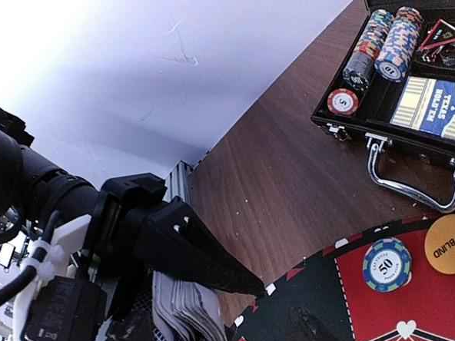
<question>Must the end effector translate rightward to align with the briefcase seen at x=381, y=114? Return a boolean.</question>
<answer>true</answer>
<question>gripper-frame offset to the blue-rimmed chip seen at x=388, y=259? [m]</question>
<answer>right: 0.132 meters, down: 0.033 meters, forward: 0.065 meters</answer>
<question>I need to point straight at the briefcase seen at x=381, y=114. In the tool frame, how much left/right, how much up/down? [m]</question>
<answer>right: 0.184 meters, up: 0.059 meters</answer>
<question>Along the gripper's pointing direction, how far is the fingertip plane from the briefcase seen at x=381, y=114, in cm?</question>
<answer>approximately 19.1 centimeters</answer>
